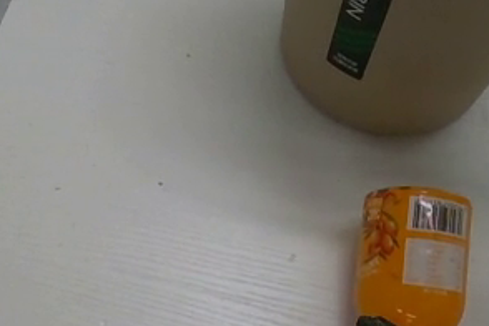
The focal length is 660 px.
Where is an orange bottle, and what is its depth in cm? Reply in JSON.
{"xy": [416, 228], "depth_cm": 36.5}
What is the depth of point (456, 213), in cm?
36.9
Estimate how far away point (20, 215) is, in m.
0.441
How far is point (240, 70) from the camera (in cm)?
48.6
